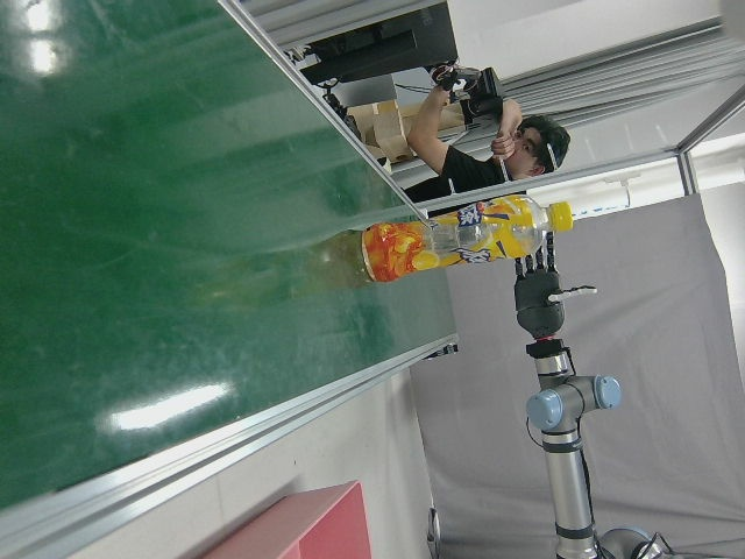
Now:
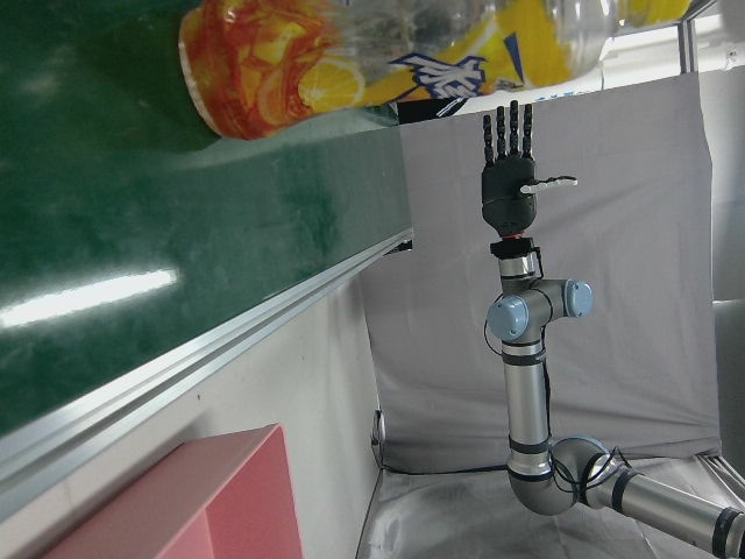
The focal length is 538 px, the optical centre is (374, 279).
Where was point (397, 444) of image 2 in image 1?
[452, 543]
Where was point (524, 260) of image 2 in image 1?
[557, 359]
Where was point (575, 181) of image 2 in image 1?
[595, 289]
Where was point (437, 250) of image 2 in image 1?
[480, 354]
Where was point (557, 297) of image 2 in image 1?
[587, 391]
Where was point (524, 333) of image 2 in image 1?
[560, 423]
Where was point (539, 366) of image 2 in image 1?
[577, 453]
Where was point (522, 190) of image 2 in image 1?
[549, 298]
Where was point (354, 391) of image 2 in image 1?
[410, 485]
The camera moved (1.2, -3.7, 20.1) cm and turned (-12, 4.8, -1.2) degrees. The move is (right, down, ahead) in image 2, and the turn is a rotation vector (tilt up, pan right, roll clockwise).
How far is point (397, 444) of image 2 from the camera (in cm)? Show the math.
Same point in image 1: (452, 543)
Lens distortion: small
With the camera's turn undone = (452, 543) rotated by (12, -4.8, 1.2) degrees = (398, 414)
Parallax in y = 414 - 444 = -30 px
Pixels from centre = 414 - 279 = 135 px
Depth = (focal length * move down - pixels from centre * move ahead) / parallax = (538 * (-3.7) - 135 * 20.1) / (-30) = (-1990.6 - 2713.5) / (-30) = -4704.1 / (-30) = 156.8 cm
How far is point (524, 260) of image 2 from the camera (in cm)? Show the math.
Same point in image 1: (557, 359)
Lens distortion: small
With the camera's turn undone = (557, 359) rotated by (12, -4.8, 1.2) degrees = (506, 248)
Parallax in x = 506 - 524 = -18 px
Pixels from centre = 506 - 374 = 132 px
Depth = (focal length * move right - pixels from centre * move ahead) / parallax = (538 * 1.2 - 132 * 20.1) / (-18) = (645.6 - 2653.2) / (-18) = -2007.6 / (-18) = 111.5 cm
